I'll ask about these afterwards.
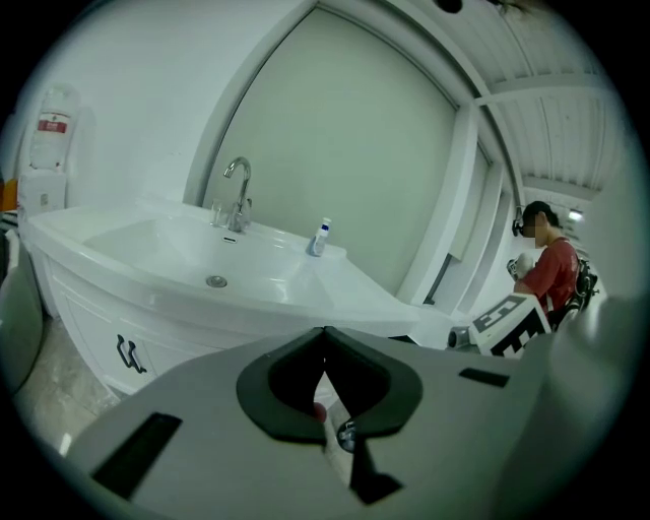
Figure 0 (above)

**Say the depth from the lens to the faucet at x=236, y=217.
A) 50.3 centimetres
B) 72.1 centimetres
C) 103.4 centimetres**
A)

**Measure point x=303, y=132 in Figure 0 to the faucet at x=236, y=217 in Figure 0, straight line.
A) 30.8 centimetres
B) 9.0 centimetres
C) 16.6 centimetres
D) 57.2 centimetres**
D)

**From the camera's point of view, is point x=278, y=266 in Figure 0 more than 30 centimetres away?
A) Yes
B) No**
A)

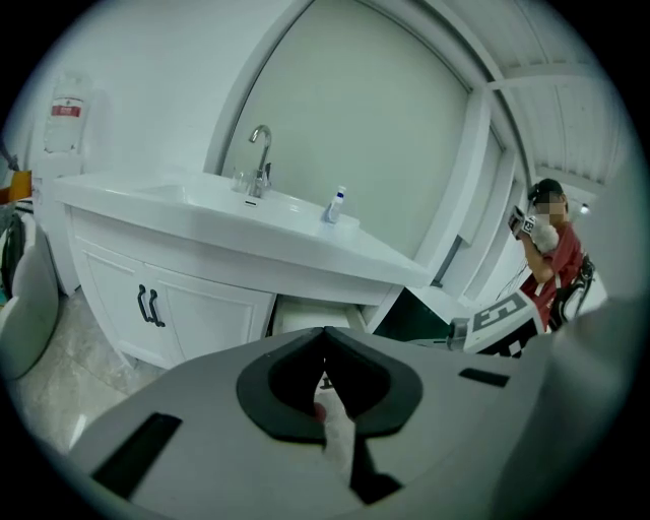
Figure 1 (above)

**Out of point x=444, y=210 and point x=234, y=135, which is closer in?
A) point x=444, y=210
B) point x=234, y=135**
B)

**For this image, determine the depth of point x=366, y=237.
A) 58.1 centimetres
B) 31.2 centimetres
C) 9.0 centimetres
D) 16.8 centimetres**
A)

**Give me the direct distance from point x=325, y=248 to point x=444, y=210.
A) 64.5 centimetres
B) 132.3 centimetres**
B)

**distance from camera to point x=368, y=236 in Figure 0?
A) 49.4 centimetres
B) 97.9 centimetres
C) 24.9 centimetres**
B)

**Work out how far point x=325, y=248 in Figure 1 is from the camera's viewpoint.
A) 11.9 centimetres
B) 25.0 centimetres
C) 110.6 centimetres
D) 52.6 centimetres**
B)

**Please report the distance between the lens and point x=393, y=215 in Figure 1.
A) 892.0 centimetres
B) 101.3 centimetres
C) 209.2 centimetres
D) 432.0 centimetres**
B)

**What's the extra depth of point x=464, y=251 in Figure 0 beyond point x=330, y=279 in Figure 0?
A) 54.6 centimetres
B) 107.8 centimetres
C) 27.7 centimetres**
B)

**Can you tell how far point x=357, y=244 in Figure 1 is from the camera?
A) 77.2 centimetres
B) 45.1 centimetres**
B)

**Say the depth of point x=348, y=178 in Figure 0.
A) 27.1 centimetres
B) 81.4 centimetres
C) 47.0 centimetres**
B)

